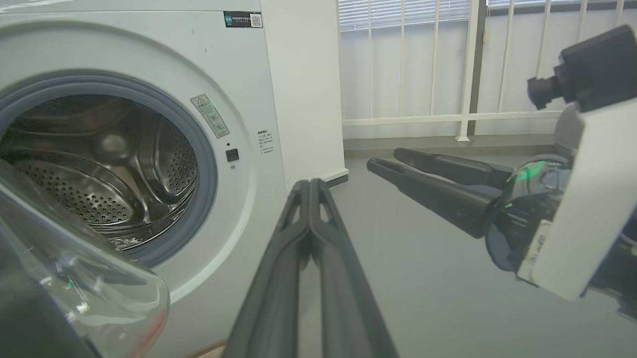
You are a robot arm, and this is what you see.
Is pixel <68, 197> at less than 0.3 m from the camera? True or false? False
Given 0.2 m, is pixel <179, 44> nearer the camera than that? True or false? False
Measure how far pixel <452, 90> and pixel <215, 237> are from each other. The vector from pixel <452, 90> to pixel <215, 237> has a length of 1.823 m.
